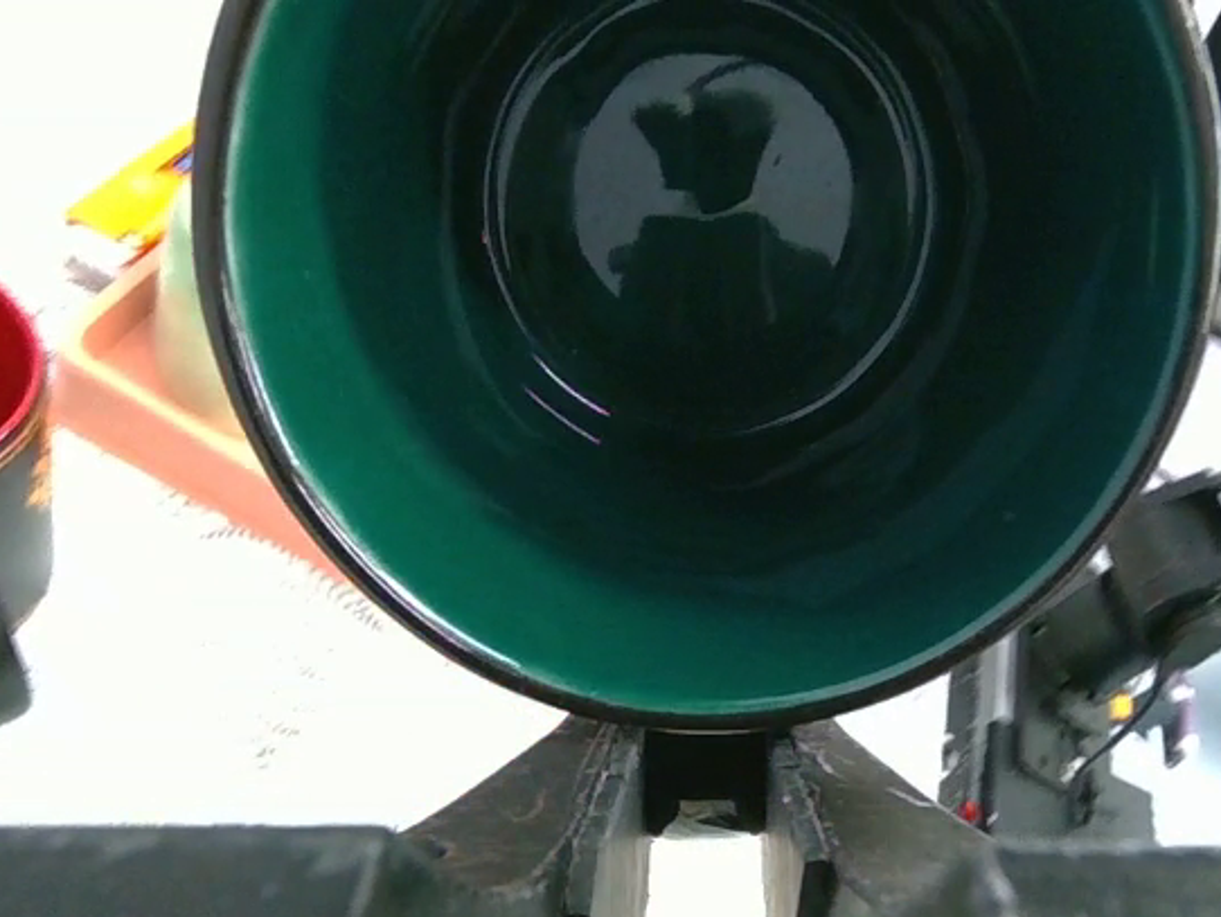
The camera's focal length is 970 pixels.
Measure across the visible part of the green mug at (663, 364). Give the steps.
Real size ~ 9.5 cm
Opposite edges: (221, 364), (1195, 364)
Size in the image = 1195 - 221 = 974 px
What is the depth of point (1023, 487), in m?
0.113
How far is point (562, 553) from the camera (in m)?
0.123
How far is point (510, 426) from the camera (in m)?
0.136
